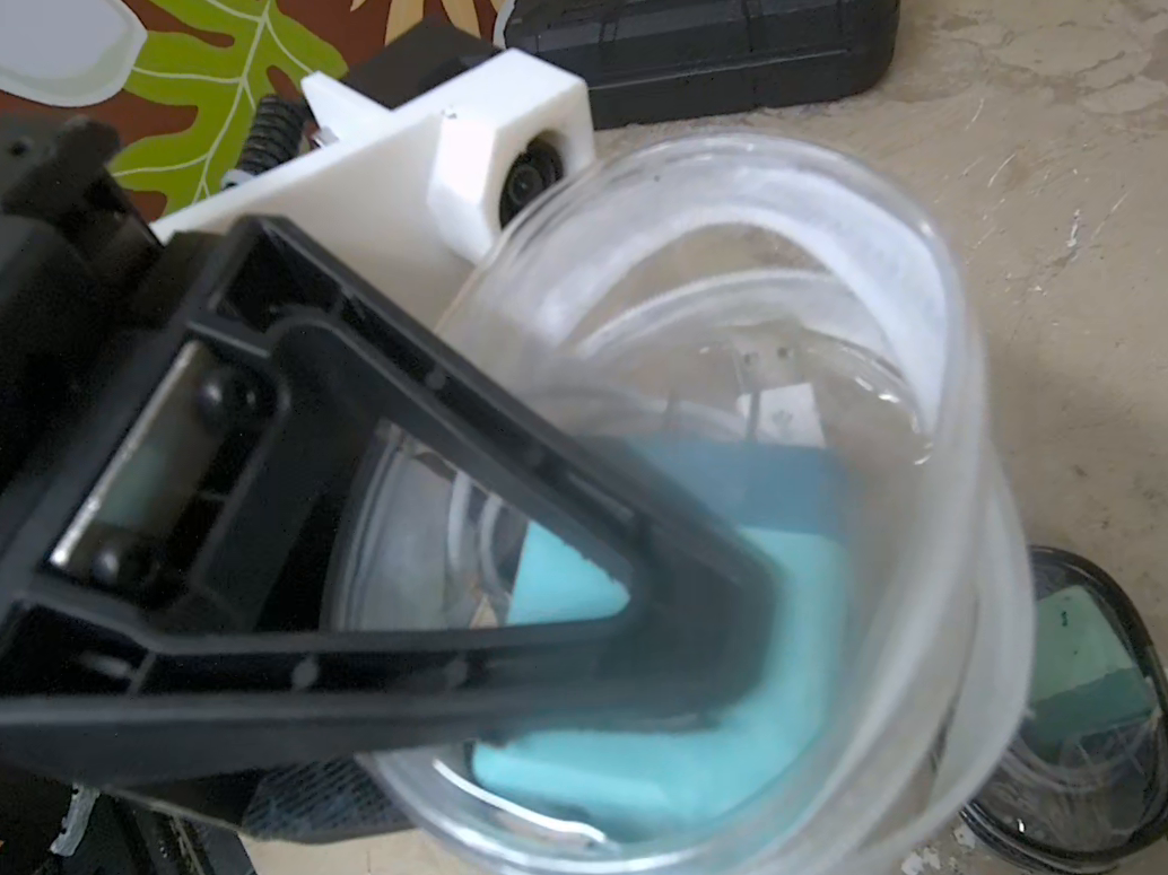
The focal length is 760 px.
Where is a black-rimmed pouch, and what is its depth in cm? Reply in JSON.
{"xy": [1151, 772], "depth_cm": 24.5}
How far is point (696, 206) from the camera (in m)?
0.12
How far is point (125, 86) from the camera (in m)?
0.49
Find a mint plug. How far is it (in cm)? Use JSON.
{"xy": [1087, 656], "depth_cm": 26.3}
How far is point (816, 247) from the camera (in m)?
0.11
